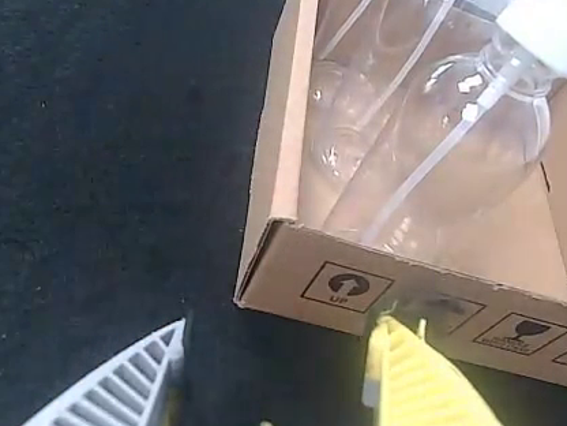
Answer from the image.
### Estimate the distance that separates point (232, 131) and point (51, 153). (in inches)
3 in.

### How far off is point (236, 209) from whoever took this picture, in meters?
0.23 m.

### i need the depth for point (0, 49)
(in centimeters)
24 cm.

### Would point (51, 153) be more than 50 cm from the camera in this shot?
No.

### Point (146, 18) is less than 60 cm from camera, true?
Yes.

